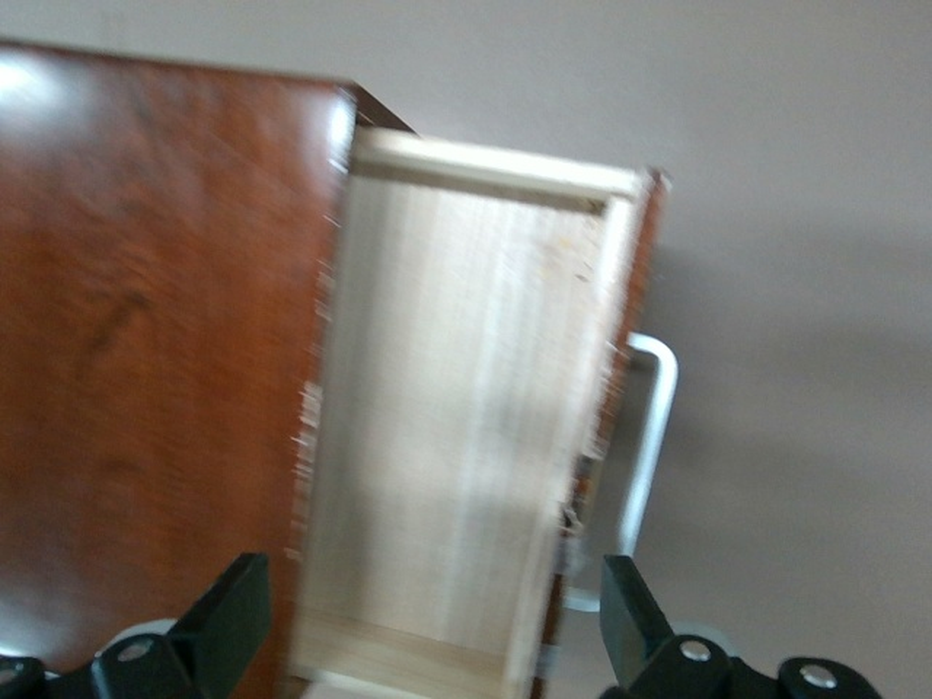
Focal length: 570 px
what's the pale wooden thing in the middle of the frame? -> It's an open, empty drawer.
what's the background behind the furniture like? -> It's a plain grey surface.
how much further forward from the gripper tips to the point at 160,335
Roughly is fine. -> I'd say 128 mm.
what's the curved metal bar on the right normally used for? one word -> Pulling
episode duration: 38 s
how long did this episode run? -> The episode ran for 38 s.
